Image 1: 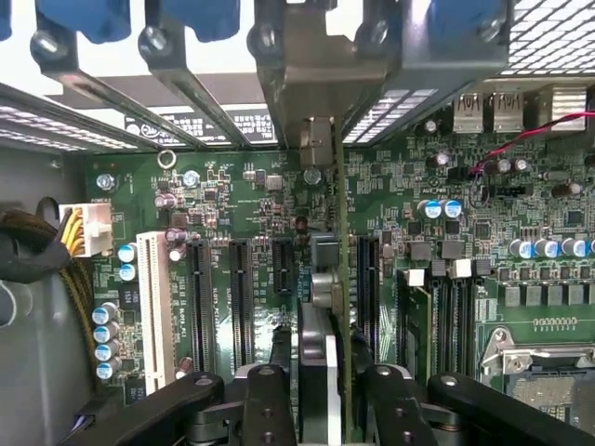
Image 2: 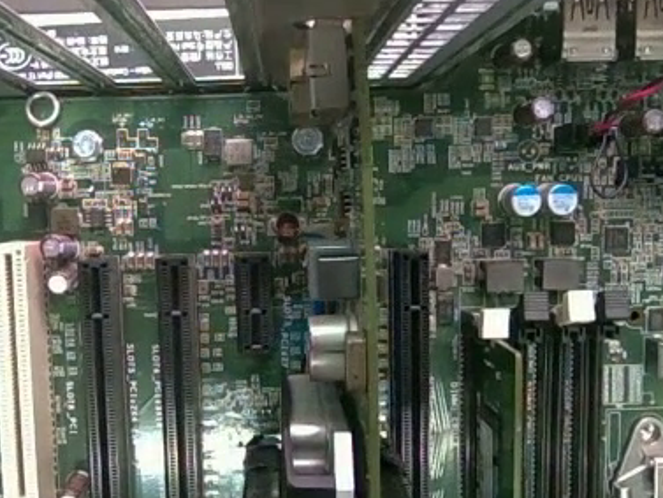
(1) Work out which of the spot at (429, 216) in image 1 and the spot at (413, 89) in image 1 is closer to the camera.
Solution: the spot at (413, 89) in image 1
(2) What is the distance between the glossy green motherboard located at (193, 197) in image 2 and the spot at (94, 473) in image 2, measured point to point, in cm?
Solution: 8.0cm
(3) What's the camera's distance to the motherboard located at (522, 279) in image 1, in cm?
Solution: 17.9cm
